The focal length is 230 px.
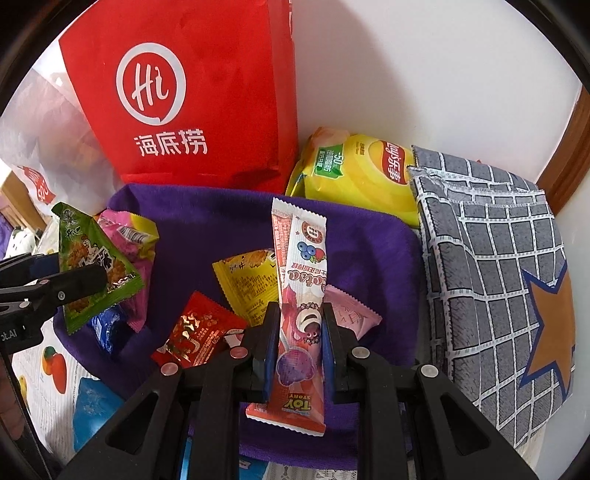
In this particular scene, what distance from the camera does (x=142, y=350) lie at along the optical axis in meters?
0.152

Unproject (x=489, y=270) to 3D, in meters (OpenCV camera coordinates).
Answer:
(0.188, 0.019, 0.166)

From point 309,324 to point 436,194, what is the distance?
15.6 cm

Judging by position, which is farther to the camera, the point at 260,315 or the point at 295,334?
the point at 260,315

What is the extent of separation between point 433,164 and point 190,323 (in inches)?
10.78

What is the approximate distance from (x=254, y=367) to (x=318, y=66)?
10.74 inches

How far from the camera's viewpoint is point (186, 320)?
0.505 ft

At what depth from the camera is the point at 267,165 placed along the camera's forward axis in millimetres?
185

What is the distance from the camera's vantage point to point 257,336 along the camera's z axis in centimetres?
9.0

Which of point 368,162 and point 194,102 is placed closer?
point 194,102

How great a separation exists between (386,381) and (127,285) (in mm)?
156

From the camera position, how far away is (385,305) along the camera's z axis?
0.161 metres

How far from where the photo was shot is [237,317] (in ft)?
0.527

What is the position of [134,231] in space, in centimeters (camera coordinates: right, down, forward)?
(-14.2, -1.7, 15.9)

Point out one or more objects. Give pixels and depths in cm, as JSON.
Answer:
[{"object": "slim pink wafer stick packet", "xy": [298, 295], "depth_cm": 10.4}]

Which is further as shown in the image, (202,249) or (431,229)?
(202,249)

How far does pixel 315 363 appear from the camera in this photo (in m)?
0.098

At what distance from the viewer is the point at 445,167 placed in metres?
0.198
